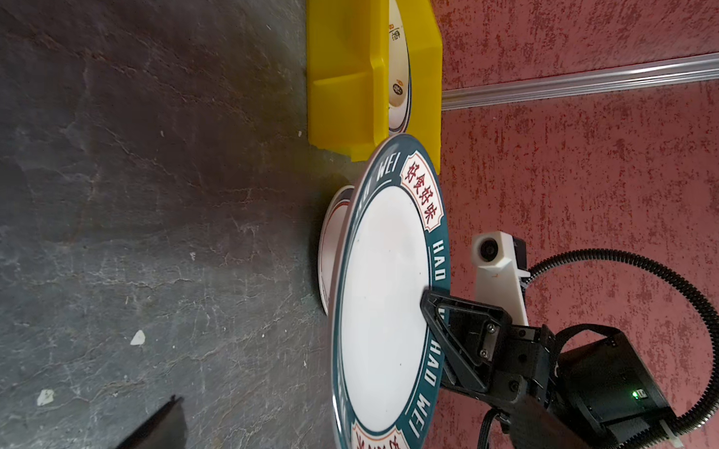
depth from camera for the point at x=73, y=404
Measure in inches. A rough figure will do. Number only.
7
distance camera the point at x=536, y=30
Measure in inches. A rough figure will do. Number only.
25
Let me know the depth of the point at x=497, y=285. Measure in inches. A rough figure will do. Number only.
12
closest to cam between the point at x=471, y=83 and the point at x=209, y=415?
point at x=209, y=415
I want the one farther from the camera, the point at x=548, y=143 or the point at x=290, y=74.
point at x=548, y=143
